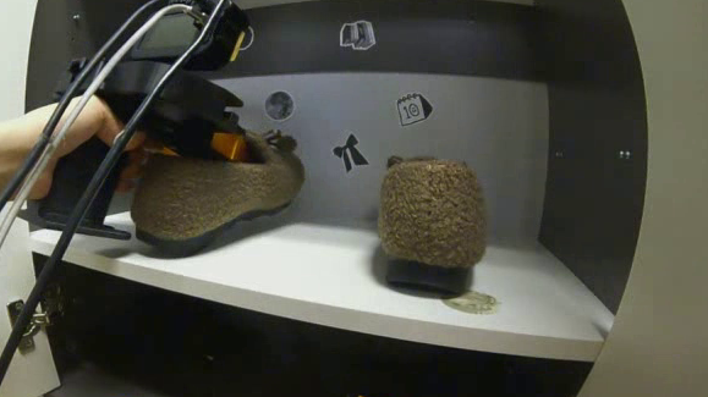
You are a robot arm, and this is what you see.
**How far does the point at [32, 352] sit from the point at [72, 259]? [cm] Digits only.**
14.1

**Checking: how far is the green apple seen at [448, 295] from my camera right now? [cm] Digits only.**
no green apple in this image

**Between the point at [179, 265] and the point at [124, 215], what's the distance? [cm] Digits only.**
21.7

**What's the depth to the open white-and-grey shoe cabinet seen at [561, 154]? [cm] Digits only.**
36.1

